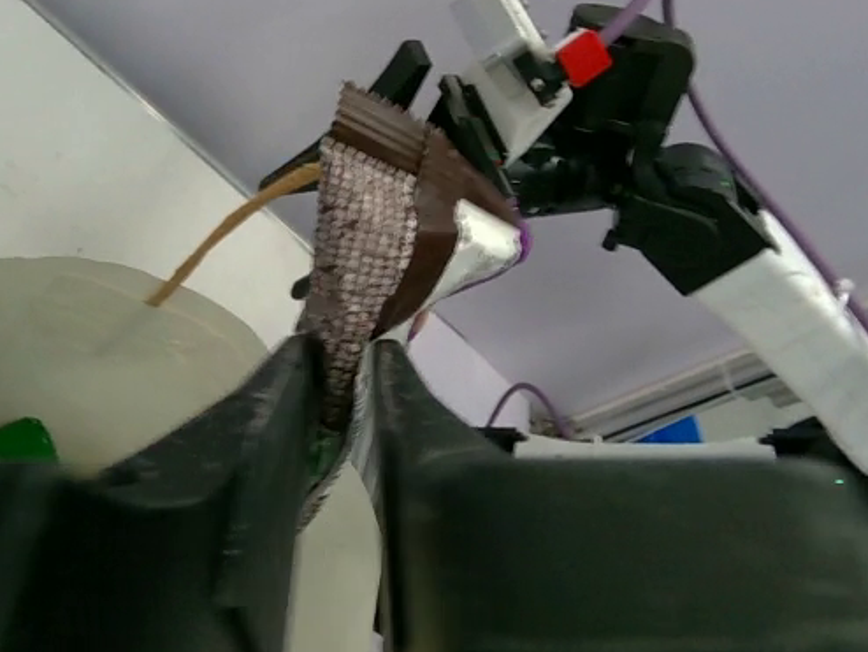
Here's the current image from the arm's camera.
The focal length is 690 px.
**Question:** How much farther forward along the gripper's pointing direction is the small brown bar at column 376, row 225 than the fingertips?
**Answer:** 1.5 cm.

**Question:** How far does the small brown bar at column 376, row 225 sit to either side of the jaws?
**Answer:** 0.7 cm right.

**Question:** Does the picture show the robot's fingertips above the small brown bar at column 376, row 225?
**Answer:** No.

